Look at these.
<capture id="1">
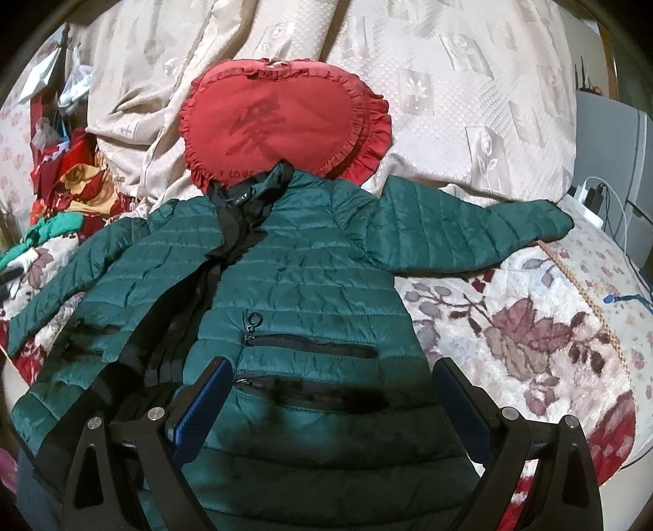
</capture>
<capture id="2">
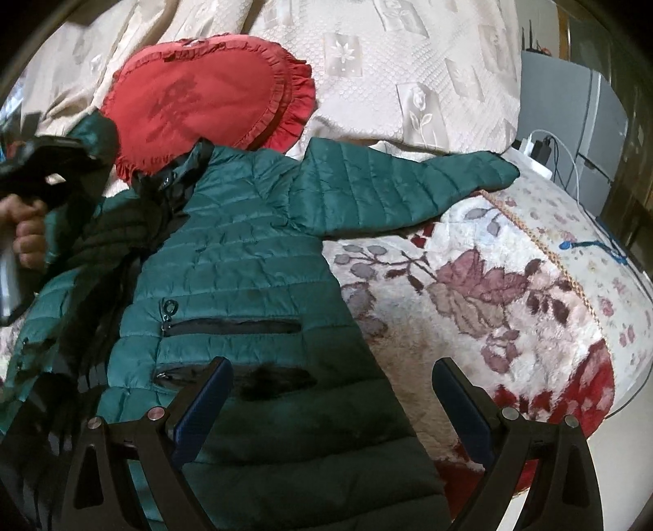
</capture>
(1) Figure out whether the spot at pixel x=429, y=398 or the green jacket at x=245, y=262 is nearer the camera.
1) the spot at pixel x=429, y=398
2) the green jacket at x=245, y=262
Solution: 1
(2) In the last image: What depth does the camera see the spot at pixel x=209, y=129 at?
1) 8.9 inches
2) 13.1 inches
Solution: 2
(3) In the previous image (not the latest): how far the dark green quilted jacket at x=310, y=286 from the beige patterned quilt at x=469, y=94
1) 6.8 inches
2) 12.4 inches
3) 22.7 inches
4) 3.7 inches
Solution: 3
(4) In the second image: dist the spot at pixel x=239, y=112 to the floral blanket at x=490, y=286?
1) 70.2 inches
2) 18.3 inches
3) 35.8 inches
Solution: 2
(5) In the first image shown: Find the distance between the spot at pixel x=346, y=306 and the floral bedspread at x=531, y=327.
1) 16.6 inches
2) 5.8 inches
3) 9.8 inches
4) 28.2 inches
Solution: 3
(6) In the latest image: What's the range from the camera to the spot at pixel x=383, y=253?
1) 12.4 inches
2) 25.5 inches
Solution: 1
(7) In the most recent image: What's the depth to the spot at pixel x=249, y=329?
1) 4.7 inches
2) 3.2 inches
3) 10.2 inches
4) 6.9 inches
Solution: 4
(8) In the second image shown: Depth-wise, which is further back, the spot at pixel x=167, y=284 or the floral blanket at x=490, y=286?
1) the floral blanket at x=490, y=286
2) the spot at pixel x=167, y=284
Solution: 1
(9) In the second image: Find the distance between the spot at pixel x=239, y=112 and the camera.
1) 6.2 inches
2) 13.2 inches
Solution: 2
